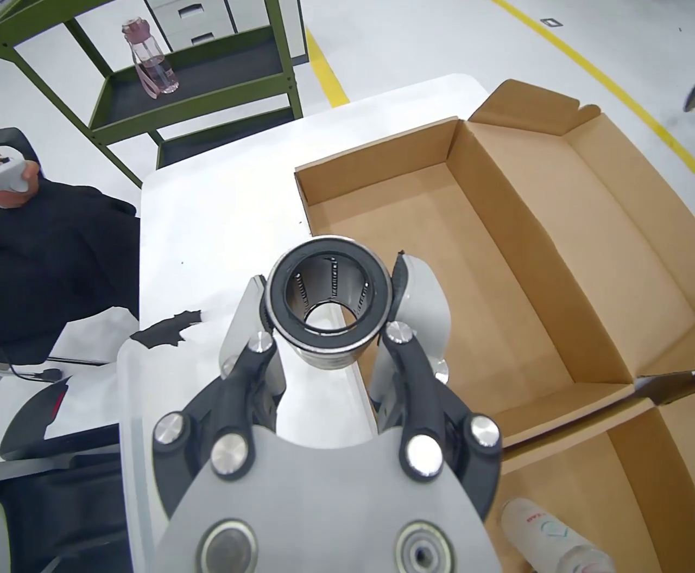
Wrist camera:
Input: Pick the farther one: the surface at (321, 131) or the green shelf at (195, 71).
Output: The green shelf at (195, 71).
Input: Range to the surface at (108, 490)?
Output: ~20.4 inches.
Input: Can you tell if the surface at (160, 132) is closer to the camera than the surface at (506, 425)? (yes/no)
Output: No.
